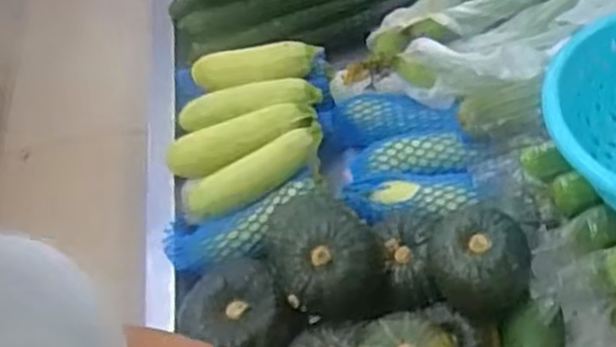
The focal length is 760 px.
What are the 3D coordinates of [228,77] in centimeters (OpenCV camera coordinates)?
(-10.7, -13.4, 108.0)

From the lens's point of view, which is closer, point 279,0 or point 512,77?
point 512,77

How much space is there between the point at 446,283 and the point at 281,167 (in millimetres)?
287

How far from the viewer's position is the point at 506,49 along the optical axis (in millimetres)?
1007

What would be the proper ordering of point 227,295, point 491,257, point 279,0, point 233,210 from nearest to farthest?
point 491,257 → point 227,295 → point 233,210 → point 279,0

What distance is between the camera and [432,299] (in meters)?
0.81

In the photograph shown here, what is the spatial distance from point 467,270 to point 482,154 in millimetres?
223

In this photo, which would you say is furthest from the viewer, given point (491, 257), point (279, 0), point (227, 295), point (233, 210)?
point (279, 0)

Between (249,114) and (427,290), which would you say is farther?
(249,114)

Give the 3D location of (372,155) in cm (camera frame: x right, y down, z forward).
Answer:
(8.4, -2.3, 97.7)

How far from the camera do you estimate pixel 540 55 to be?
98.1cm

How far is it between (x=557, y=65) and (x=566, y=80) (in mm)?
22

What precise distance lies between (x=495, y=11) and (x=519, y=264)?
1.435 feet

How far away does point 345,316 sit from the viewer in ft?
2.62

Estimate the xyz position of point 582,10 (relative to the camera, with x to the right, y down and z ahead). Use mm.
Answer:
(372, -221, 983)

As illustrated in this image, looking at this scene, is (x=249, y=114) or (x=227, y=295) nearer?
(x=227, y=295)

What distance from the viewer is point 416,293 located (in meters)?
0.82

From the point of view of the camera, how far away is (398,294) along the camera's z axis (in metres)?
0.83

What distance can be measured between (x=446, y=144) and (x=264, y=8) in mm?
372

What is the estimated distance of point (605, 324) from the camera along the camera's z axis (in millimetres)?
782

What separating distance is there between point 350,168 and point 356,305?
25.5cm

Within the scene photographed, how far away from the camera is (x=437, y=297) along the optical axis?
0.81 m

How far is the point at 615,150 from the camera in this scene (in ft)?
2.67
